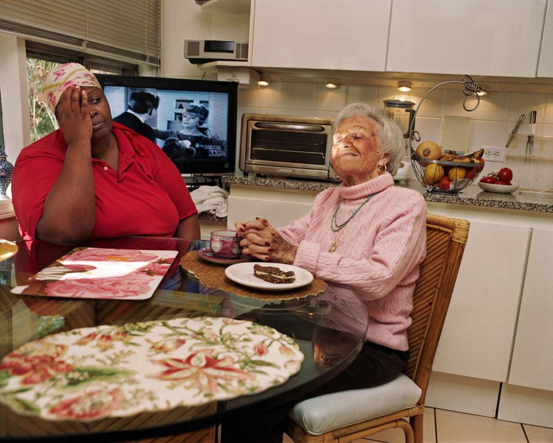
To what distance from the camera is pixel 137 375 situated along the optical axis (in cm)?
71

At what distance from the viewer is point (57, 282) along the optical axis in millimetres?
1079

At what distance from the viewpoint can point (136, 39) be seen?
9.57 ft

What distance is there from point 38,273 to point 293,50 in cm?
180

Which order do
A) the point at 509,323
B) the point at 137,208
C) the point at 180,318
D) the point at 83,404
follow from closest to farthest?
the point at 83,404, the point at 180,318, the point at 137,208, the point at 509,323

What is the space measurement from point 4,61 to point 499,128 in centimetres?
254

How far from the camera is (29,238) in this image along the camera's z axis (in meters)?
1.61

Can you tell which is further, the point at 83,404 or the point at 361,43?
the point at 361,43

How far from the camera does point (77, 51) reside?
2662 mm

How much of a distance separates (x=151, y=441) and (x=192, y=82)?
6.62 ft

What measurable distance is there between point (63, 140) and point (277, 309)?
1104 mm

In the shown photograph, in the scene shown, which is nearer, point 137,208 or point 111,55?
point 137,208

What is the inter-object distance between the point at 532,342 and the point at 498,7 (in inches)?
60.0

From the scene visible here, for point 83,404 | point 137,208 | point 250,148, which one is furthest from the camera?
point 250,148

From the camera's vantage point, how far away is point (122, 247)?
4.74 feet

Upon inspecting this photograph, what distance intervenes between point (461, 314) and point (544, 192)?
94 centimetres

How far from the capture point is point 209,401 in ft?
2.19

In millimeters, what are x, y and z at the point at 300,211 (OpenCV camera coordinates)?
(118, -46, 2332)

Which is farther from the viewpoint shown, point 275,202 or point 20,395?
point 275,202

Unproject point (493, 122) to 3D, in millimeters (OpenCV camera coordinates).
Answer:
(1191, -544, 2645)

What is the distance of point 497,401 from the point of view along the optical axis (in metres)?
2.18

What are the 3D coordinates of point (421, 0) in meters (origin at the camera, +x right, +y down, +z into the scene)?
(0.69, -1.06, 2.30)

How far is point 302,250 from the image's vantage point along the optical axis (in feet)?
4.29
